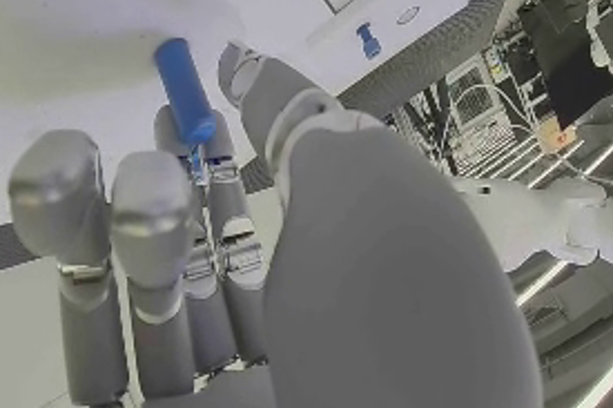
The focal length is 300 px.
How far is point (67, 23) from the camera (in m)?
0.090
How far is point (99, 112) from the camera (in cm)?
14.7
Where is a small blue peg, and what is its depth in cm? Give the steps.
Position in the image: (181, 76)
Endpoints: (168, 42), (203, 143)
Span in pixels = √((203 − 168)² + (143 − 42)²) = 107 px
True span ≈ 4.5 cm
Distance from the camera = focal length × true span / span in pixels = 300 × 4.5 / 107 = 12.6 cm
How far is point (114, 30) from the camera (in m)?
0.108
